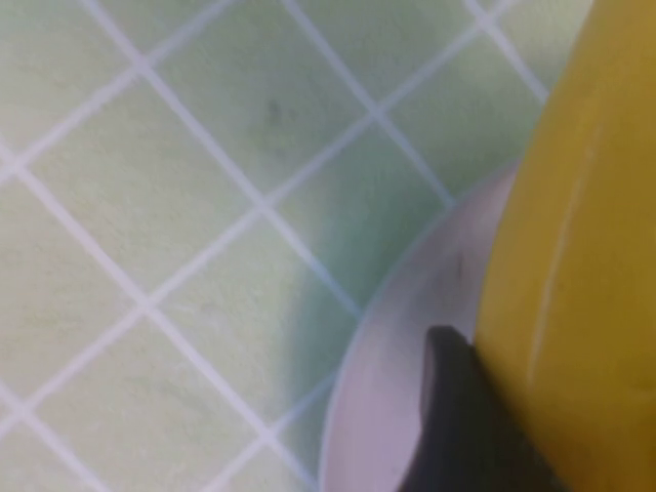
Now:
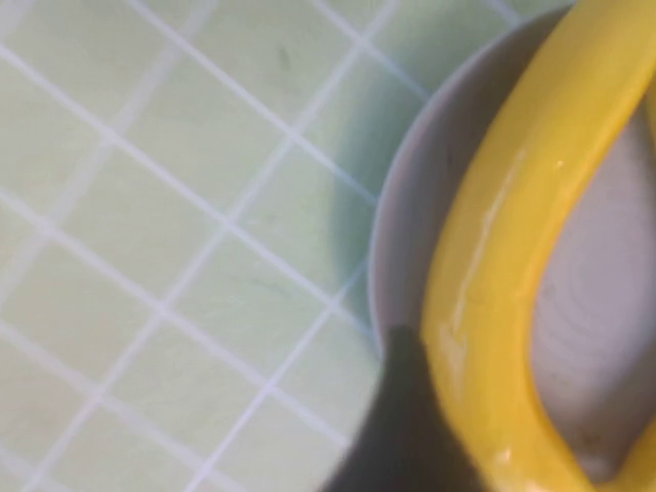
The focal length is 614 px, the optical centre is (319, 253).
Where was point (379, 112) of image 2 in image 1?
[379, 202]
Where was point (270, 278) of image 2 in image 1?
[192, 386]
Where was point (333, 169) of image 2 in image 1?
[307, 258]
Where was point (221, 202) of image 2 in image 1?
[149, 275]
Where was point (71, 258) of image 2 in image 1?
out of view
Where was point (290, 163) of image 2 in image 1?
[252, 242]
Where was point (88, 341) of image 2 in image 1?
out of view
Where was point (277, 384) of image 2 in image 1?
out of view
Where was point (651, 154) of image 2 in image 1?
out of view
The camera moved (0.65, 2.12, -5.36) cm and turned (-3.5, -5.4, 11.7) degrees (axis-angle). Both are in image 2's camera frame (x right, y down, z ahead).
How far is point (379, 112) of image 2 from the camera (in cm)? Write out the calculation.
In image 1: (379, 202)
Lens distortion: small
Corrected for the turn = (379, 202) rotated by (3.5, 5.4, -11.7) degrees = (423, 146)
Disparity in x = 423 - 379 = 44 px
Pixels from centre = 423 - 319 = 104 px
Depth = (focal length * move right - pixels from centre * move ahead) / disparity = (614 * 0.65 - 104 * (-5.36)) / 44 = (399.1 - (-557.44)) / 44 = 956.54 / 44 = 21.7 cm
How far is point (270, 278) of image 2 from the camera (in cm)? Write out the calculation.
In image 1: (192, 386)
Lens distortion: small
Corrected for the turn = (192, 386) rotated by (3.5, 5.4, -11.7) degrees = (277, 363)
Disparity in y = 363 - 278 = 85 px
Pixels from centre = 363 - 253 = 110 px
Depth = (focal length * move down - pixels from centre * move ahead) / disparity = (614 * 2.12 - 110 * (-5.36)) / 85 = (1301.68 - (-589.6)) / 85 = 1891.28 / 85 = 22.3 cm
